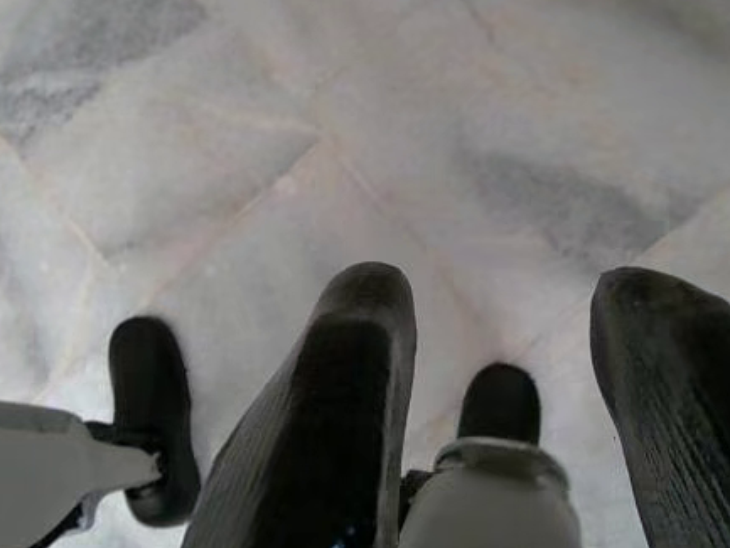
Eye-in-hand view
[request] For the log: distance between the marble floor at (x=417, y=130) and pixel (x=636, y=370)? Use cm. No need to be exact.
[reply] 58 centimeters
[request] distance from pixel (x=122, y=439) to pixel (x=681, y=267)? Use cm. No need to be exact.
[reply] 50 centimeters
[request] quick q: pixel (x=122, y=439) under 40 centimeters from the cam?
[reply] No
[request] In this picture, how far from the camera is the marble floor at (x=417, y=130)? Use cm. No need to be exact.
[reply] 65 centimeters
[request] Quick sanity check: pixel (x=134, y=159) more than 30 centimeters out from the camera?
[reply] Yes
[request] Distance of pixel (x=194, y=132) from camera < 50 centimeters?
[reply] No
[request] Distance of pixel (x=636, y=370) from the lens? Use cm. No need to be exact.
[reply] 8 centimeters
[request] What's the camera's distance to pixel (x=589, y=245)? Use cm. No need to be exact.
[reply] 61 centimeters
